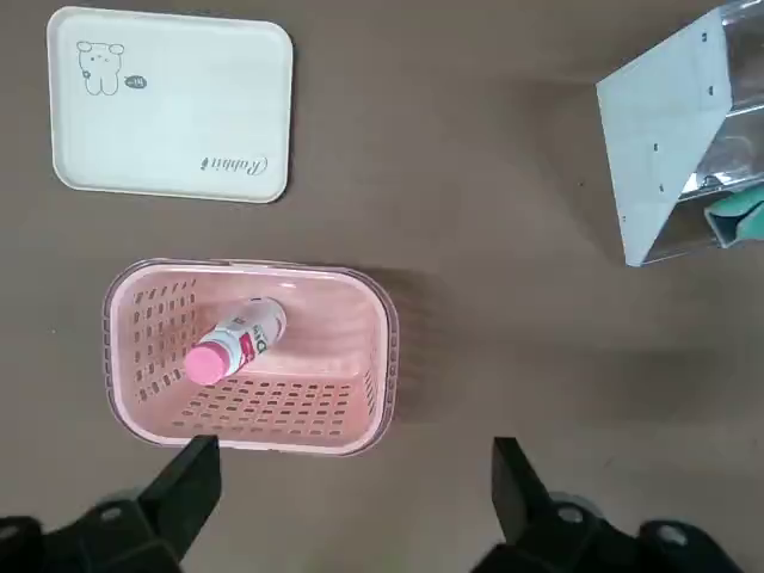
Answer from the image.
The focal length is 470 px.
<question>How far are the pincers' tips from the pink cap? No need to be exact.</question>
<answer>~319 millimeters</answer>
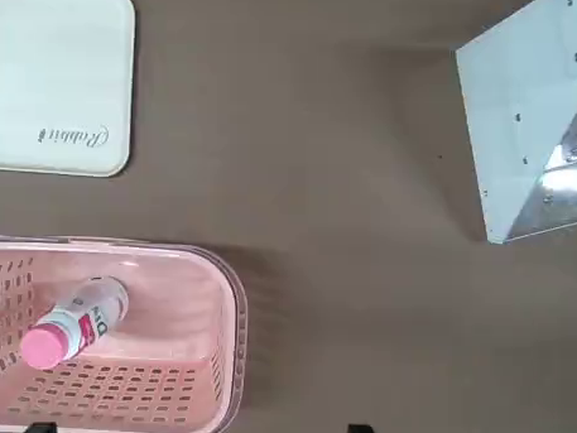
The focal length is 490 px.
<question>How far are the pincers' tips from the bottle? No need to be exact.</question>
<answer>~355 millimeters</answer>
